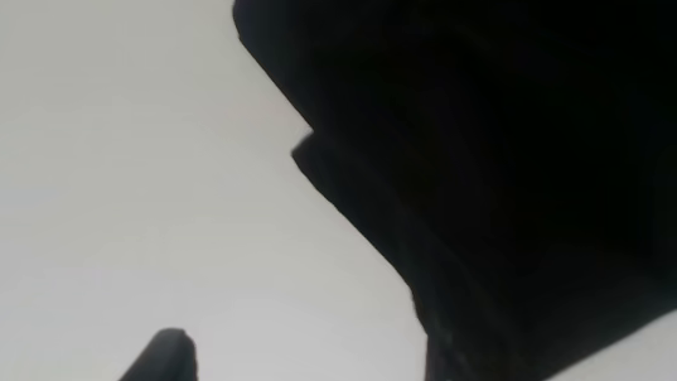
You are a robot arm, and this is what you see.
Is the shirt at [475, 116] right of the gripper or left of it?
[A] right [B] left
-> A
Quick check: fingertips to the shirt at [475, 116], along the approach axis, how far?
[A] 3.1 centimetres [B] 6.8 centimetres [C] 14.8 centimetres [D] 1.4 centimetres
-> C
